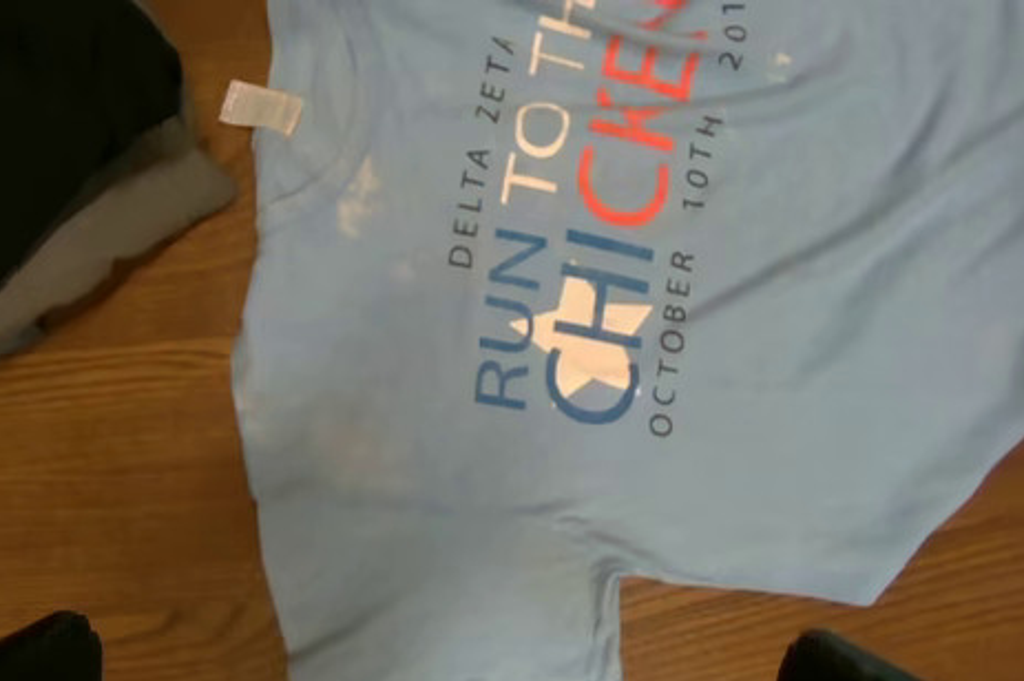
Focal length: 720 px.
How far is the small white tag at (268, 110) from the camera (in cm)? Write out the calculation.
Physical span: about 4.6 cm
Endpoints: (224, 100), (300, 118)
Span in the image = sqrt((300 - 224)^2 + (118 - 100)^2) = 78 px
Depth = focal length * physical span / span in the image = 720 * 4.6 / 78 = 42.5 cm
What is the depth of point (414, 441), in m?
0.435
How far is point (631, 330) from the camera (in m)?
0.443
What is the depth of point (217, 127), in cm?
42.9
